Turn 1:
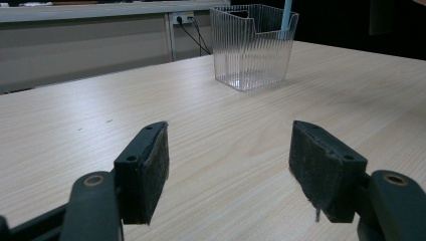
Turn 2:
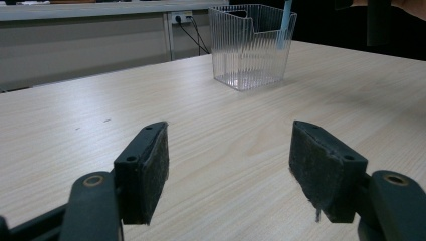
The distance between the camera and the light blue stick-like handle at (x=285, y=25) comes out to 32 centimeters.
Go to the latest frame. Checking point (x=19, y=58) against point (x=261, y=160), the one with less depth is point (x=261, y=160).
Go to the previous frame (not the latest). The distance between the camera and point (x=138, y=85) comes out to 37 centimeters.
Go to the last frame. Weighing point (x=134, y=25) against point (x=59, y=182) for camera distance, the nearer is point (x=59, y=182).
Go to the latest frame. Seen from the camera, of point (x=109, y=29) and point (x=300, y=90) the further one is point (x=109, y=29).
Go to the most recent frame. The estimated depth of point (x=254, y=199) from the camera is 16 centimeters.
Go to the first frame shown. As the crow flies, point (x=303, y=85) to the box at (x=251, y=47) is 12 centimeters.
